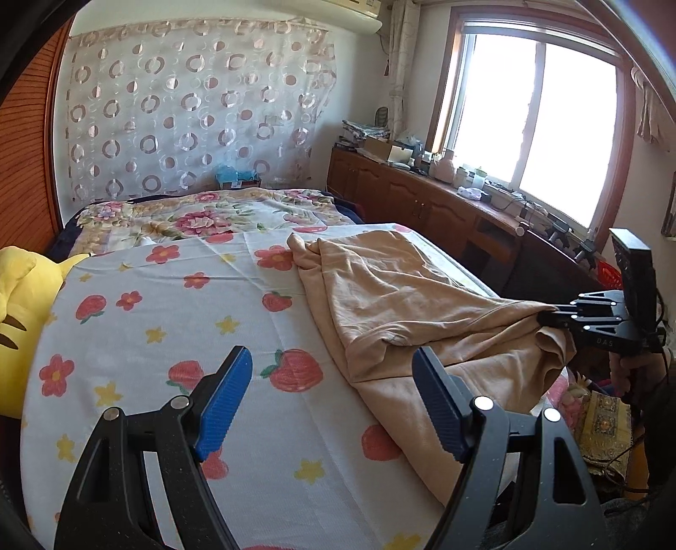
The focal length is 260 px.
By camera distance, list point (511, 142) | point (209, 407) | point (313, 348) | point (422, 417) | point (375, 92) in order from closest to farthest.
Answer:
point (209, 407) → point (422, 417) → point (313, 348) → point (511, 142) → point (375, 92)

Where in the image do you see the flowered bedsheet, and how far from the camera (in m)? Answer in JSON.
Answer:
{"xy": [169, 322], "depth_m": 0.230}

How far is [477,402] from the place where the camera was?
6.8 cm

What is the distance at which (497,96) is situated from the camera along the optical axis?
1207 millimetres

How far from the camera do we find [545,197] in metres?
1.163

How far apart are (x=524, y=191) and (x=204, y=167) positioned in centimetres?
228.3

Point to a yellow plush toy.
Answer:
(25, 313)

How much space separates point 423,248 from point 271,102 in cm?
187.5

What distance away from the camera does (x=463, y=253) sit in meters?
1.314

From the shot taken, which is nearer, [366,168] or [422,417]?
[422,417]

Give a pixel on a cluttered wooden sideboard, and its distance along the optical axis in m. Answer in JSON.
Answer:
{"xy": [444, 199], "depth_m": 1.345}

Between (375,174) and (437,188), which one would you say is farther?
(375,174)

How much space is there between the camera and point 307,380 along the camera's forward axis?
212 millimetres

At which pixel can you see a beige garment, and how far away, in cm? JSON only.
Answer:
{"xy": [393, 296], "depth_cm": 28.7}

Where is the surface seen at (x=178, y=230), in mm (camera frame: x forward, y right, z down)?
(876, -599, -210)

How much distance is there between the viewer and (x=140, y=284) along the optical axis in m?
0.263

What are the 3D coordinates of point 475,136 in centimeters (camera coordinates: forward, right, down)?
(148.4, 106.2, -109.1)

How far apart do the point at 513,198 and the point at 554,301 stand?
96.5cm

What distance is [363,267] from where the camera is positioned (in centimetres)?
32.2

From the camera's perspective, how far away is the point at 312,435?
169 mm

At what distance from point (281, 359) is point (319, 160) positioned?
225.1cm

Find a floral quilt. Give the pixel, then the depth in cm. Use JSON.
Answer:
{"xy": [203, 212], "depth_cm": 106.9}
